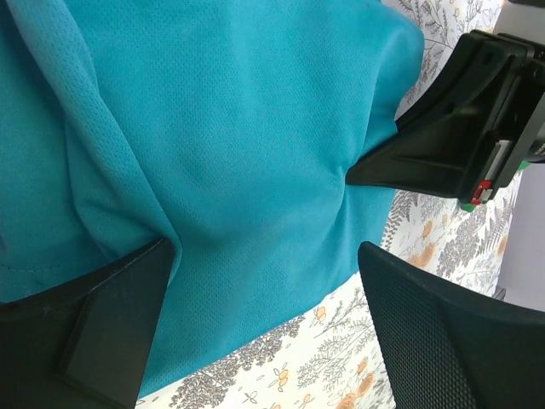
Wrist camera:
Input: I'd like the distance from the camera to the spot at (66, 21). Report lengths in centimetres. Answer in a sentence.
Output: Measured from the camera, the spot at (66, 21) is 11.0 cm away.
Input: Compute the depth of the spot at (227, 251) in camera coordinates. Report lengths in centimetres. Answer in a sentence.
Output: The distance between the lens and the spot at (227, 251) is 17.1 cm.
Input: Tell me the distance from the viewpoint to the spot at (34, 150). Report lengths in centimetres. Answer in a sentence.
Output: The estimated depth of the spot at (34, 150) from the camera is 13.2 cm.
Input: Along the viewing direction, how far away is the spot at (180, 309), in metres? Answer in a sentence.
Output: In this image, the depth of the spot at (180, 309) is roughly 0.163 m.
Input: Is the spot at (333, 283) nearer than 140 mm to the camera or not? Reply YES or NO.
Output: NO.
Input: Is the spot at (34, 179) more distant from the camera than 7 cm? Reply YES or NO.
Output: YES.
